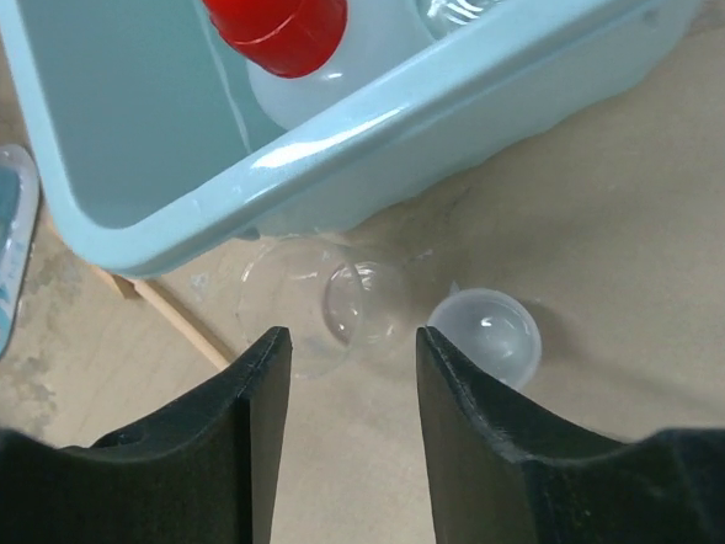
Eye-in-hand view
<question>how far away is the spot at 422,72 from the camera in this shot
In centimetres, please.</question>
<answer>Looks like 11.4 centimetres.</answer>
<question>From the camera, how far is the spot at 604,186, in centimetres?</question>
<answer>The camera is 23.2 centimetres from the spot at 604,186.</answer>
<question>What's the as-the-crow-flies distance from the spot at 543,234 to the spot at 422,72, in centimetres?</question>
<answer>Looks like 14.7 centimetres.</answer>
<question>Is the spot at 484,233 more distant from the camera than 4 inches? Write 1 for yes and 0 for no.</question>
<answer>1</answer>
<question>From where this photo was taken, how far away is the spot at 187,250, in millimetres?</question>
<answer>Roughly 141 millimetres from the viewpoint.</answer>
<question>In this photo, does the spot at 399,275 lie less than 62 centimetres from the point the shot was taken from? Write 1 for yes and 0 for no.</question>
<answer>1</answer>
